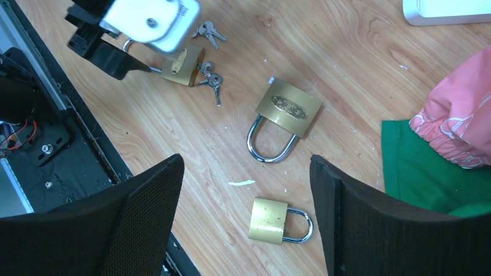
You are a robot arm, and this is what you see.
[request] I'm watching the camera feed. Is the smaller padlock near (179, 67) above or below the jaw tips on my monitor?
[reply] above
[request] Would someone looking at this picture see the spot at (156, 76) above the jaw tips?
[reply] yes
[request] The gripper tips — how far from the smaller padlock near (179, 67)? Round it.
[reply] approx 25 cm
